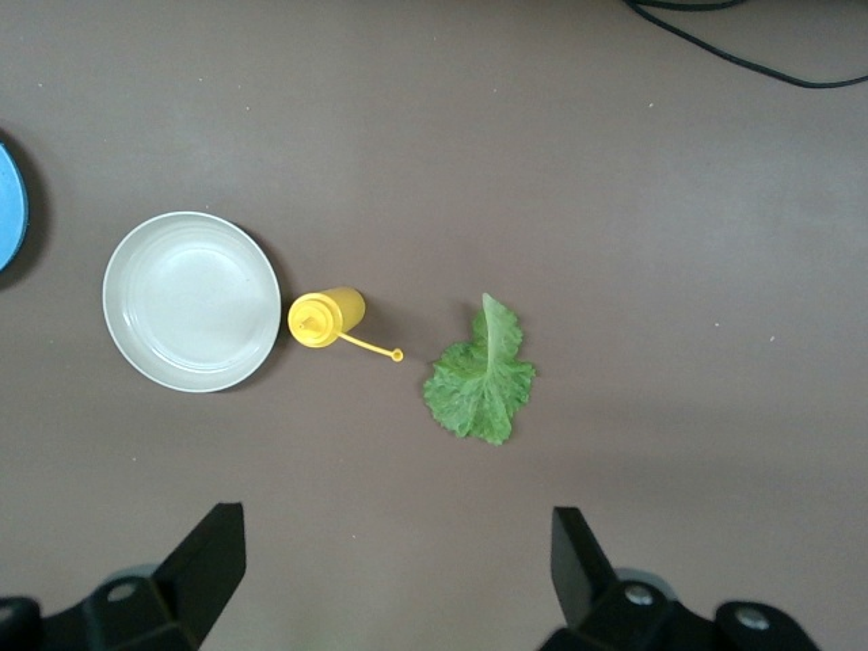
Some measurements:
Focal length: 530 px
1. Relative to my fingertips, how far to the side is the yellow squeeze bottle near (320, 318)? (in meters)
left by 0.085 metres
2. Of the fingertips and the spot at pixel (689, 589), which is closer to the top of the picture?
the fingertips
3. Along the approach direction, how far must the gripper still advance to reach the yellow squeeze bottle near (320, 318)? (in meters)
0.285 metres
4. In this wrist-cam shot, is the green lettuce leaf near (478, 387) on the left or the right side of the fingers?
right
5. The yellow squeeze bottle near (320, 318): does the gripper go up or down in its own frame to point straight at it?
up
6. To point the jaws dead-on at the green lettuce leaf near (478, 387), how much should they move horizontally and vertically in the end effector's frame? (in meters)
right by 0.060 metres, down by 0.054 metres
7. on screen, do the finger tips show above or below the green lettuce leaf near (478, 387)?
below
